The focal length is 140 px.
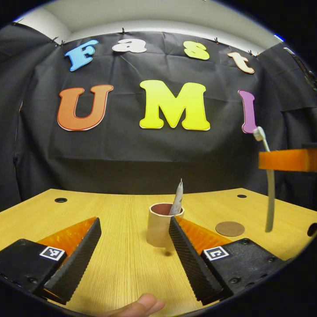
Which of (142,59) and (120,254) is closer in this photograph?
(120,254)

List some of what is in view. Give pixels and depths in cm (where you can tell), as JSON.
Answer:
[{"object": "toothpaste tube", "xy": [177, 200], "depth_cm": 25.4}, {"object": "white toothbrush", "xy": [269, 193]}, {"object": "round brown coaster", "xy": [230, 228], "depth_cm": 30.8}, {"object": "wooden desktop", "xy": [121, 264], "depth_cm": 17.4}, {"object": "beige cup", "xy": [159, 225], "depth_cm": 24.2}]

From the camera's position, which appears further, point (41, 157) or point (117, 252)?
point (41, 157)

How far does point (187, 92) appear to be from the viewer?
25.02 inches

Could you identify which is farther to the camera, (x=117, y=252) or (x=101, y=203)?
(x=101, y=203)

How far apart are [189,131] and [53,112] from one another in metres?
0.693

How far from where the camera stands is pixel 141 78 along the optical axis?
0.617 meters

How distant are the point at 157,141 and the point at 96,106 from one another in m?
0.351

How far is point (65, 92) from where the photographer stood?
55.2cm

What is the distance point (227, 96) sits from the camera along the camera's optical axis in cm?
67.1

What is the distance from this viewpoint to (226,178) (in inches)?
27.61

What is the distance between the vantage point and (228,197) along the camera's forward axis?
587mm

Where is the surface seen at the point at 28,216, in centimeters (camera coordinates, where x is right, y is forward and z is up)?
(-36.8, 23.8, -19.3)

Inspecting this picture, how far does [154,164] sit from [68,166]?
39.7 cm

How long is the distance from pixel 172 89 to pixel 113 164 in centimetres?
51.0

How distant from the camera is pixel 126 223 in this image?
341 mm

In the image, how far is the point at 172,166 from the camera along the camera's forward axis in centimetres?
63.4

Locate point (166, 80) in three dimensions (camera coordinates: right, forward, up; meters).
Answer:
(0.061, 0.629, 0.456)
